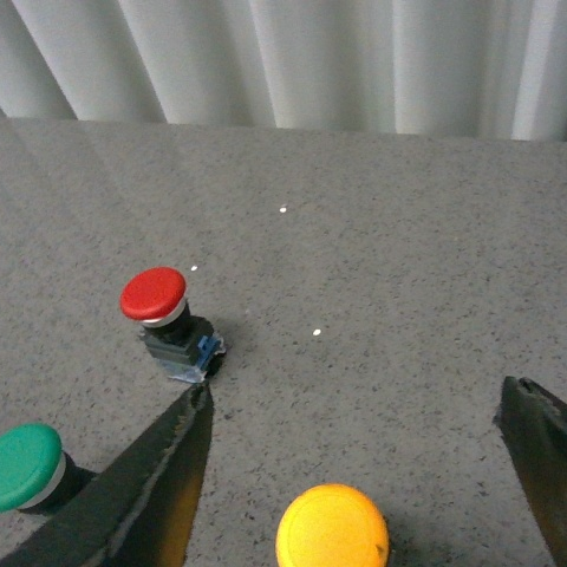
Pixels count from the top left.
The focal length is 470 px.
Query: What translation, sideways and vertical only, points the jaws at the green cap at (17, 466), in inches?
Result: 5.1 inches left; 3.7 inches down
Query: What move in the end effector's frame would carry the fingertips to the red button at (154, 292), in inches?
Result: 3.6 inches left; 2.5 inches down; 5.9 inches forward
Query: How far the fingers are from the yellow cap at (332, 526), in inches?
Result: 3.4 inches
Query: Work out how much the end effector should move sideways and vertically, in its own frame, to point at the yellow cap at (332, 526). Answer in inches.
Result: 0.1 inches right; 3.2 inches down
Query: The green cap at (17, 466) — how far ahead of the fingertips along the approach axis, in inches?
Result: 2.3 inches
